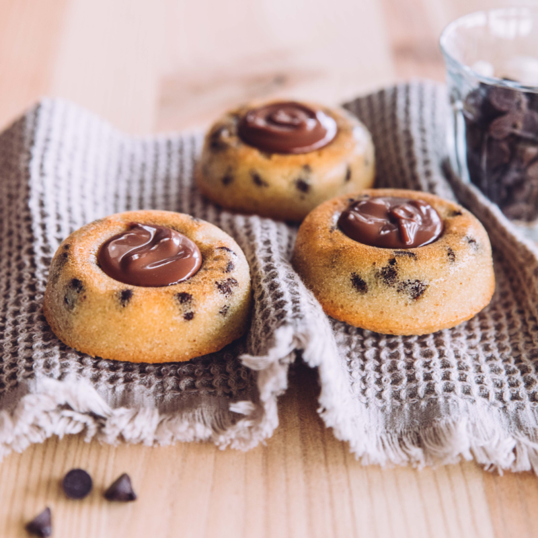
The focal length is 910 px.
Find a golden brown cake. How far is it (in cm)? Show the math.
Pixel: (148, 289)
Endpoints: (46, 291), (249, 285)
Size in pixels = sqrt((249 - 46)^2 + (291 - 285)^2) = 203 px
Physical size: about 6.9 cm
Distance = focal length * physical size / size in pixels = 910 * 6.9 / 203 = 30.9 cm
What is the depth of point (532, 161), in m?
0.372
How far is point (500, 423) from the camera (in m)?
0.300
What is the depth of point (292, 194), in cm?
37.1
